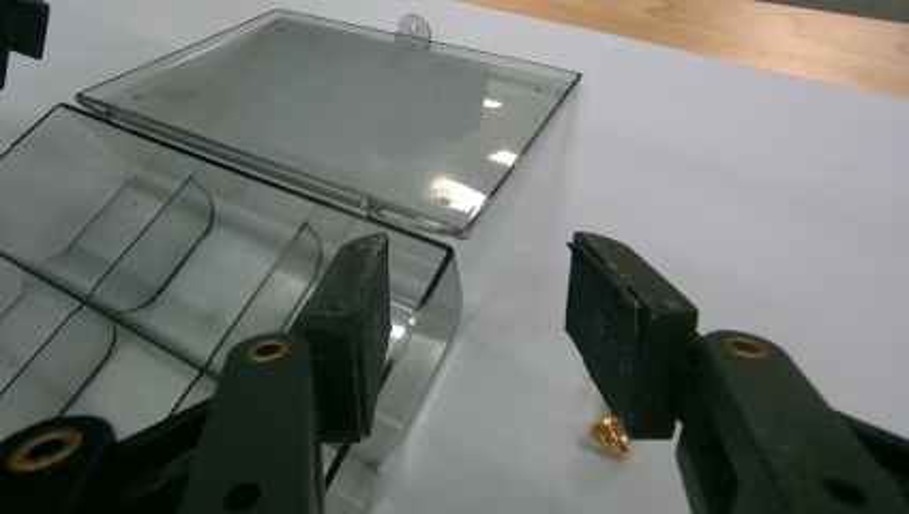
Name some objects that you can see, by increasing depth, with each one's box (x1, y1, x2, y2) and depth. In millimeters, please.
1. small gold metal piece: [6, 426, 84, 473], 61 mm
2. small gold metal piece: [247, 341, 289, 364], 75 mm
3. small gold metal piece: [725, 336, 770, 360], 76 mm
4. small gold metal piece: [592, 415, 630, 456], 138 mm
5. clear plastic compartment box: [0, 11, 579, 512], 196 mm

